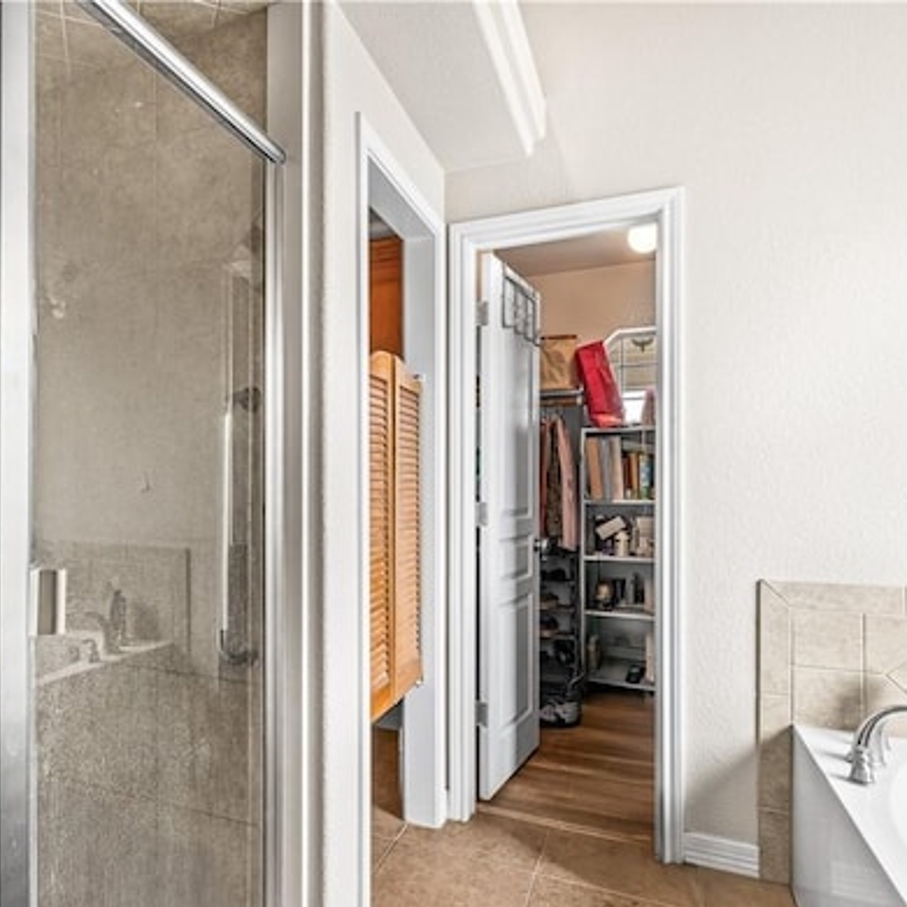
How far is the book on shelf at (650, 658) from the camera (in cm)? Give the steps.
Opposite edges: (650, 632), (650, 683)
Physical span ≈ 28.7 cm
Span in pixels = 683 − 632 = 51 px
Focal length ≈ 680 px
Distance = focal length × physical span / span in pixels = 680 × 28.7 / 51 = 382.7 cm
